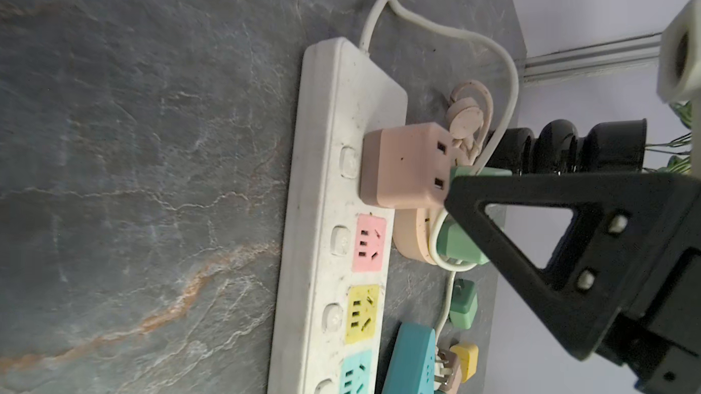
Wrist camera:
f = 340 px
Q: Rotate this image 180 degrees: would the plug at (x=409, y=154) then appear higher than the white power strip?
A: no
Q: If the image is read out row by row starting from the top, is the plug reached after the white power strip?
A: no
